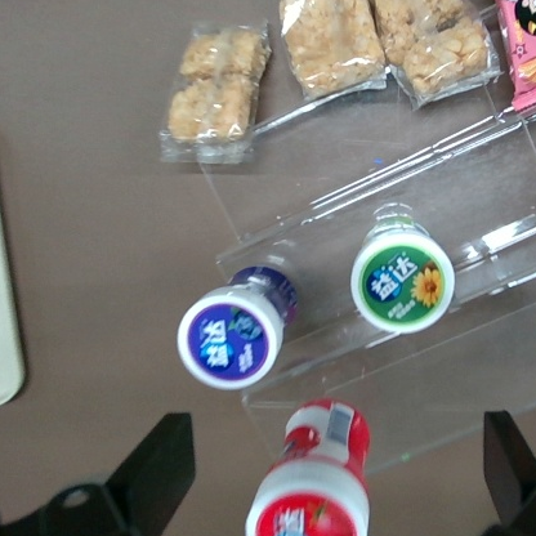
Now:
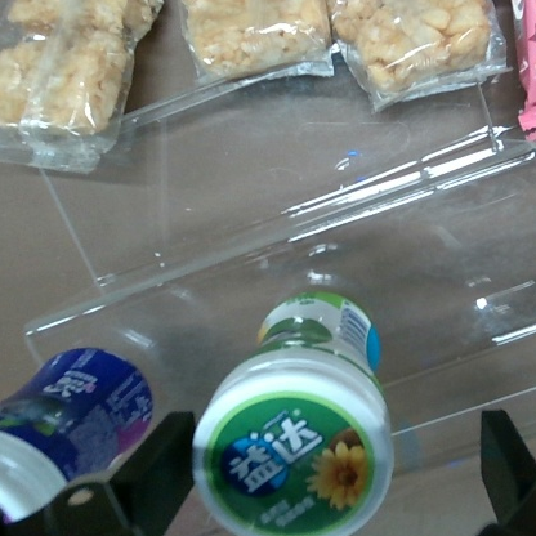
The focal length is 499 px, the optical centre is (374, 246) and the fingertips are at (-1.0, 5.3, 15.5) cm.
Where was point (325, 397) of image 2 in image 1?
[418, 244]
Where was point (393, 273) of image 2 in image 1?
[440, 205]
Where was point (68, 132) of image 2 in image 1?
[228, 138]
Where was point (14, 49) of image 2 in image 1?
[185, 91]
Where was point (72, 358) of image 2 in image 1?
[252, 270]
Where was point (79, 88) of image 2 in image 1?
[231, 110]
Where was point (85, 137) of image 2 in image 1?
[237, 141]
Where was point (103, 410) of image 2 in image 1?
[278, 293]
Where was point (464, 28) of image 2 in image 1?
[471, 50]
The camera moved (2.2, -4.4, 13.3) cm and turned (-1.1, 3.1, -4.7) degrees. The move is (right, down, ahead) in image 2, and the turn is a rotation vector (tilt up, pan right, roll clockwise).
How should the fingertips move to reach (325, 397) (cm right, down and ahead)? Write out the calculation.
Match in image 1: (418, 244)
Lens distortion: small
Corrected for the turn = (418, 244) rotated by (1.1, -3.1, 4.7) degrees = (391, 237)
Disparity in y = 237 - 397 = -160 px
Pixels from centre = 237 - 246 = -9 px
Depth = (focal length × move down - pixels from centre × move ahead) / disparity = (499 × (-4.4) - (-9) × 13.3) / (-160) = (-2195.6 - (-119.7)) / (-160) = -2075.9 / (-160) = 13.0 cm
Right of the camera = (x - centre x) × depth / focal length = (325 - 374) × 13.0 / 499 = -1.3 cm
Down from the camera = (y - centre y) × depth / focal length = (397 - 246) × 13.0 / 499 = 3.9 cm
From the fingertips = (right, down, depth) - fingertips = (-1.3, 3.9, 13.0) - (-1.0, 5.3, 15.5) = (-0.3, -1.4, -2.5) cm
Would closing now pinch that exact spot? maybe
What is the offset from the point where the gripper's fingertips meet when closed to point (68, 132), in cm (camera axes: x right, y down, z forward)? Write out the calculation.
Match in image 1: (228, 138)
Lens distortion: small
Corrected for the turn = (228, 138) rotated by (1.1, -3.1, 4.7) degrees = (207, 113)
Disparity in x = 207 - 68 = 139 px
Pixels from centre = 207 - 374 = -167 px
Depth = (focal length × move right - pixels from centre × move ahead) / disparity = (499 × 2.2 - (-167) × 13.3) / 139 = (1097.8 - (-2221.1)) / 139 = 3318.9 / 139 = 23.9 cm
Right of the camera ≈ -14.8 cm
Down from the camera ≈ -5.6 cm
From the fingertips = (right, down, depth) - fingertips = (-14.8, -5.6, 23.9) - (-1.0, 5.3, 15.5) = (-13.8, -10.9, 8.4) cm
Would closing now pinch that exact spot? no
